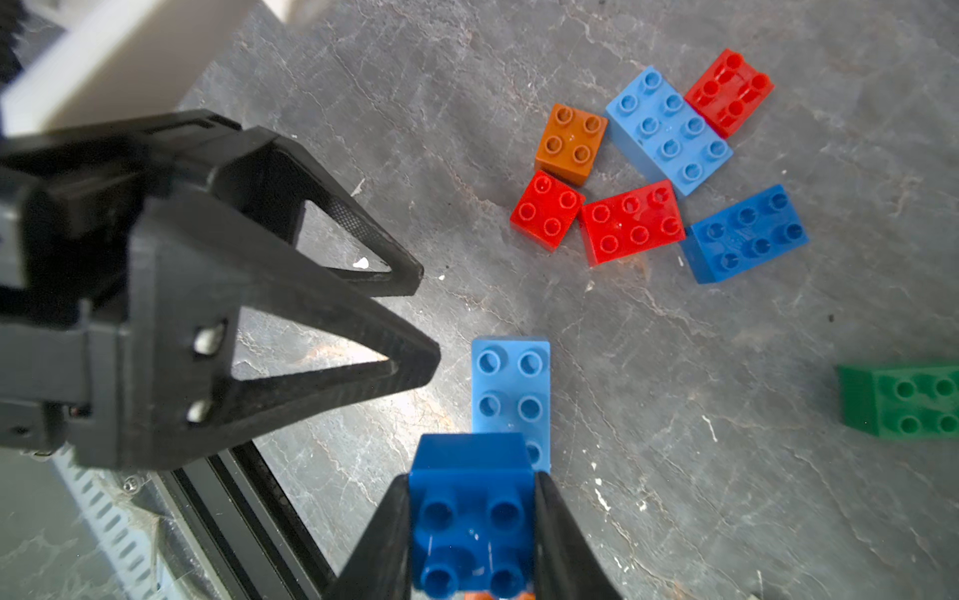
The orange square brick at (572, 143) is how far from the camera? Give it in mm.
189
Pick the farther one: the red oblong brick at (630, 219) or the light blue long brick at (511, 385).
red oblong brick
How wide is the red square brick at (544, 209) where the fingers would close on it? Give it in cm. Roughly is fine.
3
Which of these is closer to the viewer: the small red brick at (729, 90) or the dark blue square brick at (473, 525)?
dark blue square brick
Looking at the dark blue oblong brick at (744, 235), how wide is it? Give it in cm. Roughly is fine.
3
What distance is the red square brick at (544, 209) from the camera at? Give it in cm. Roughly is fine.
19
